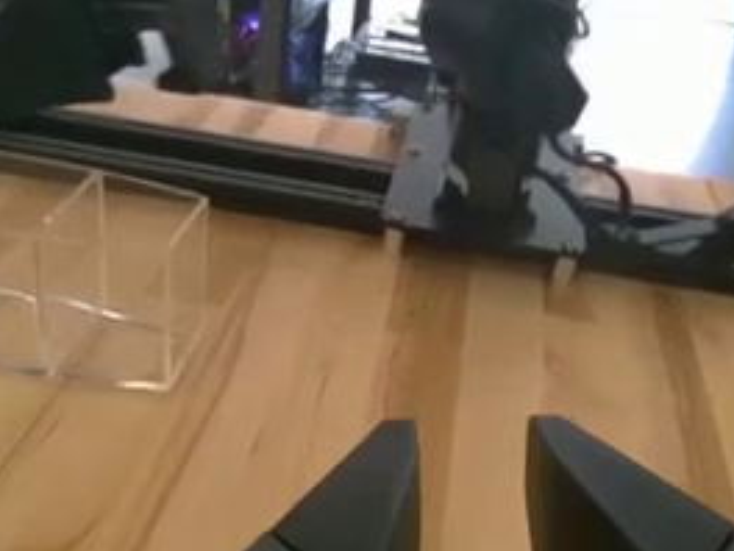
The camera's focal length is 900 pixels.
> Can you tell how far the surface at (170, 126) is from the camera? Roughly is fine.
Approximately 0.65 metres.
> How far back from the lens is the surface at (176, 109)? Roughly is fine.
The surface at (176, 109) sits about 0.70 metres away.
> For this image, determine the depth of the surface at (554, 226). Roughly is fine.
The depth is 0.56 metres.
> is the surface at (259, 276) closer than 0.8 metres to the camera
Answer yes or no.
yes
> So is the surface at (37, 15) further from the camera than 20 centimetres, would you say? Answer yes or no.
yes
